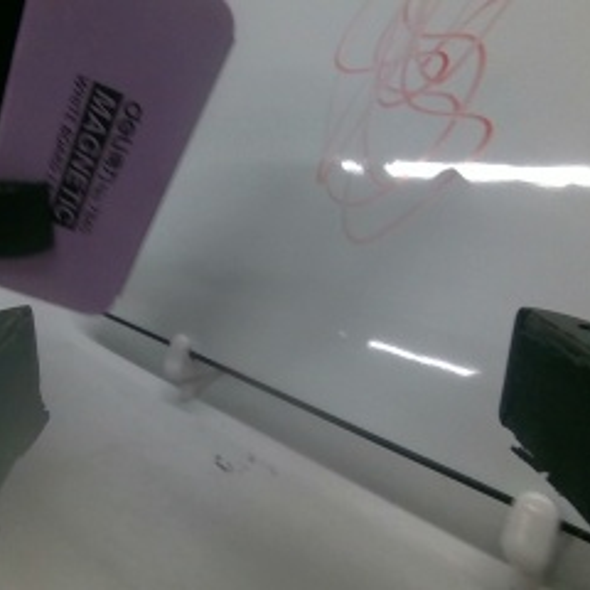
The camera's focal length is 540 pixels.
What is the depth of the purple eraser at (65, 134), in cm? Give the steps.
True size ≈ 5.1 cm
Opposite edges: (0, 118), (176, 162)
Size in pixels = √((176 − 0)² + (162 − 118)²) = 181 px
Distance from the camera = focal length × true size ÷ size in pixels = 540 × 5.1 ÷ 181 = 15.2 cm
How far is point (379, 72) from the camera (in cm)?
22.0
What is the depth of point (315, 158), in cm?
23.6
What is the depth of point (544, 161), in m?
0.174
